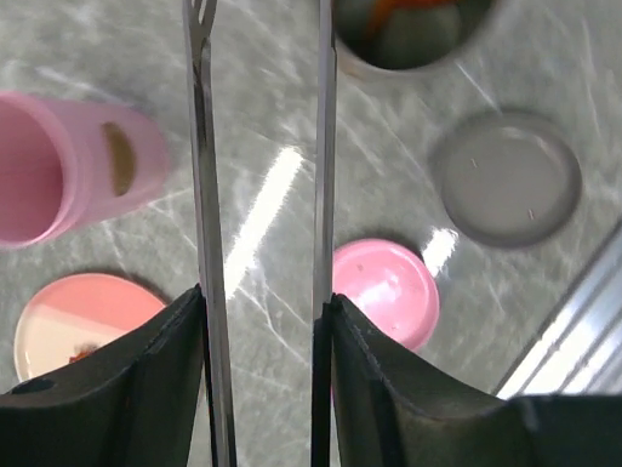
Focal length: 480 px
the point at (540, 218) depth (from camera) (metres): 0.425
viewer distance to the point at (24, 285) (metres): 0.494
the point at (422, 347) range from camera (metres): 0.461
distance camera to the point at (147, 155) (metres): 0.406
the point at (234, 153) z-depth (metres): 0.442
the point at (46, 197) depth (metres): 0.390
